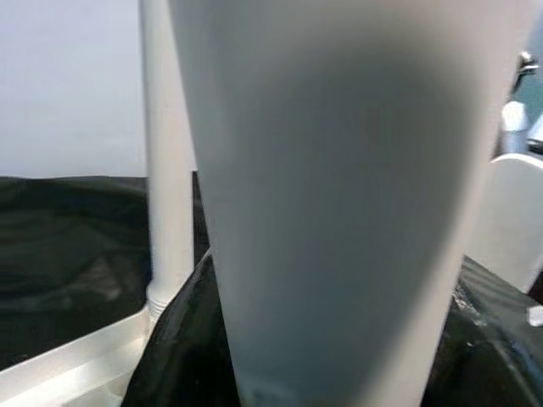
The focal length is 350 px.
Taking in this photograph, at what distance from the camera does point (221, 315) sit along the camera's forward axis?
6.3cm

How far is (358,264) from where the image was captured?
57mm

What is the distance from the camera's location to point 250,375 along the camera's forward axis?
61 mm

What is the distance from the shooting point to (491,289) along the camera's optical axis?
6.6 cm

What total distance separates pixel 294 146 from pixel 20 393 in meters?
0.350

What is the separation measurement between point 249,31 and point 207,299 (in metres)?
0.046

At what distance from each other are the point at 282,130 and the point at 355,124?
0.011 meters

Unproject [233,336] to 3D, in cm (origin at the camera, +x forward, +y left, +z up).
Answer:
(6.3, 0.7, -2.4)

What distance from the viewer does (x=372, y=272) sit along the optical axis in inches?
2.26

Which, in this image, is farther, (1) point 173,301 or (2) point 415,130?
(1) point 173,301

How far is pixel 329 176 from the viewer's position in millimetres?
53

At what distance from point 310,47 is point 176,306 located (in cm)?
5.1

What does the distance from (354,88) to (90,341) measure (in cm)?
34.3

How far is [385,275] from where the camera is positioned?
57 mm

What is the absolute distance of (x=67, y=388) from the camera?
28.7 cm

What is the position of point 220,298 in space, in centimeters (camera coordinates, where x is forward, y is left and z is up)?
(6.4, 1.0, -1.8)

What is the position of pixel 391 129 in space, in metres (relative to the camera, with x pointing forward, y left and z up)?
(0.048, -0.016, 0.010)

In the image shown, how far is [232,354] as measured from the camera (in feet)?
0.204
